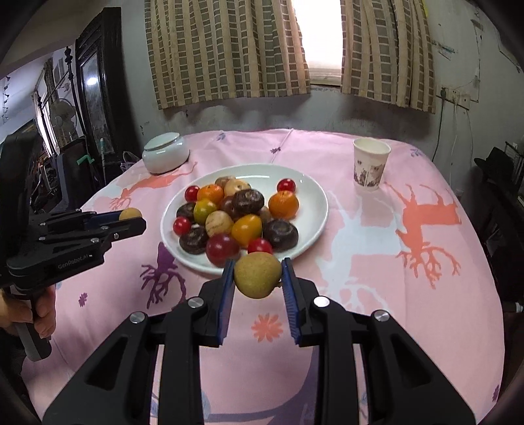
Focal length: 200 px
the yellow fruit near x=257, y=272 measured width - 3 cm
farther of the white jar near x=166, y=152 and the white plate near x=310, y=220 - The white jar
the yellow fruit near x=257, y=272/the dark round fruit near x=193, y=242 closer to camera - The yellow fruit
